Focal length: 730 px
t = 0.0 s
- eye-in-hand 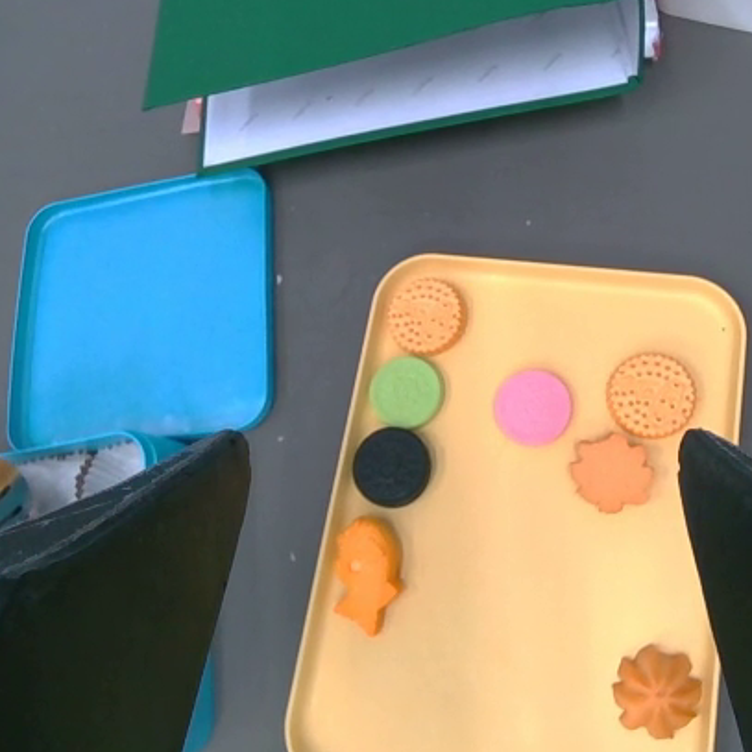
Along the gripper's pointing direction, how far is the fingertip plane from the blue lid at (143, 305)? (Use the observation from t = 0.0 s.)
258mm.
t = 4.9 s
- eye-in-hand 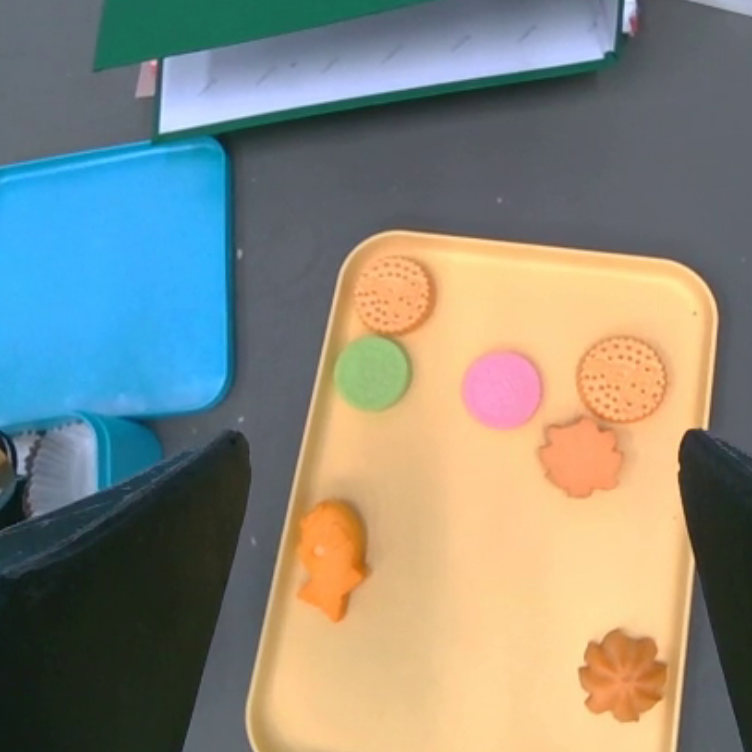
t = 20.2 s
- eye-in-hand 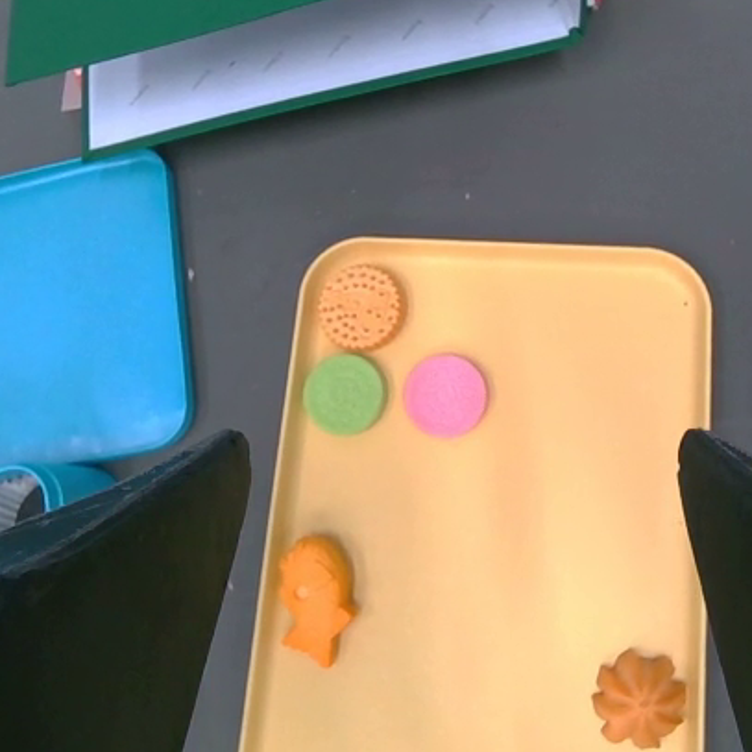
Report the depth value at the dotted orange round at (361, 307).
396mm.
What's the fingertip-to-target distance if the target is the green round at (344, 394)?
250mm.
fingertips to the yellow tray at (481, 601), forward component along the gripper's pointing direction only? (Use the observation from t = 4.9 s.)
66mm.
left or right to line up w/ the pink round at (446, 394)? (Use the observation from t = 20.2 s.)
Left.
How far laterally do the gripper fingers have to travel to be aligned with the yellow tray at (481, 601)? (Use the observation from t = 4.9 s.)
5mm right.
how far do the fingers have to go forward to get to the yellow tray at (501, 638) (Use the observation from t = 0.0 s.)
51mm.
